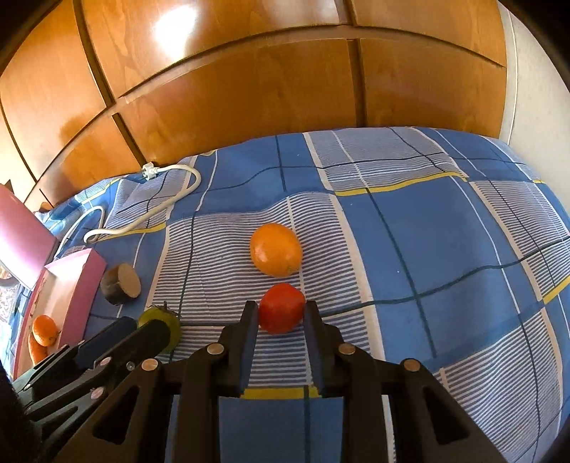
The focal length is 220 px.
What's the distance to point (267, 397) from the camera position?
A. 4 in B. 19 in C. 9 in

A

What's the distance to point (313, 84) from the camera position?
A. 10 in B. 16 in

A

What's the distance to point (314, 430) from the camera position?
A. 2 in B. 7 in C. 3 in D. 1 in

C

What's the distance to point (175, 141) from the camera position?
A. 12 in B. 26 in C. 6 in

A

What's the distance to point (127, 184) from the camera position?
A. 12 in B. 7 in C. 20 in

A

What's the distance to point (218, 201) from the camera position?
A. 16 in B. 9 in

B

